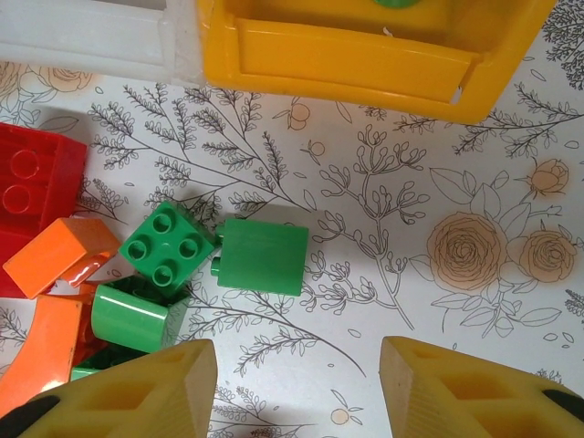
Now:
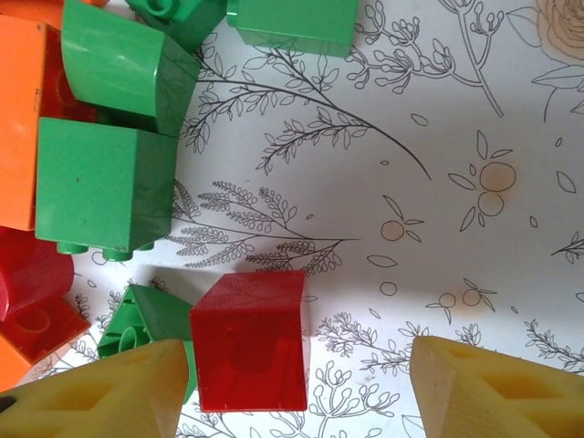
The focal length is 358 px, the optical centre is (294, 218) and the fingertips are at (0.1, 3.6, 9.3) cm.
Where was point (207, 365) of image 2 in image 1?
out of view
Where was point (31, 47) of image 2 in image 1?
[70, 318]
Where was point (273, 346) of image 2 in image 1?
out of view
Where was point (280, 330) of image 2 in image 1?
out of view
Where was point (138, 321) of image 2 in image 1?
out of view
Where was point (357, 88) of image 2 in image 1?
[307, 311]
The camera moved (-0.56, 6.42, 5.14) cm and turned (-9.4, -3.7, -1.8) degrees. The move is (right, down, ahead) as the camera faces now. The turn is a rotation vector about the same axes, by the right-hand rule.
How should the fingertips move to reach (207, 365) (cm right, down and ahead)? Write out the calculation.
In image 1: out of view, so can't triangulate
Depth ≈ 10.2 cm
Right of the camera = (x - centre x) · depth / focal length = (207 - 294) · 10.2 / 358 = -2.5 cm
Down from the camera = (y - centre y) · depth / focal length = (365 - 218) · 10.2 / 358 = 4.2 cm
Offset = (right, down, depth) - fingertips = (-2.5, 4.2, 10.2) - (0.1, 3.6, 9.3) = (-2.6, 0.6, 0.9) cm
Between the fingers? maybe
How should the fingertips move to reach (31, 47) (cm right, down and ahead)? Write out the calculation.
In image 1: (70, 318)
Lens distortion: small
With the camera's turn undone = (70, 318) rotated by (9.4, 3.7, 1.8) degrees = (105, 248)
Shift in y = 248 - 47 = 201 px
Pixels from centre = 248 - 218 = 30 px
Depth = (focal length · move down - pixels from centre · move ahead) / shift = (358 · 6.42 - 30 · 5.14) / 201 = (2298.36 - 154.2) / 201 = 2144.16 / 201 = 10.7 cm
Right of the camera ≈ -8.0 cm
Down from the camera ≈ -5.2 cm
Offset = (right, down, depth) - fingertips = (-8.0, -5.2, 10.7) - (0.1, 3.6, 9.3) = (-8.1, -8.8, 1.4) cm
Between the fingers? no
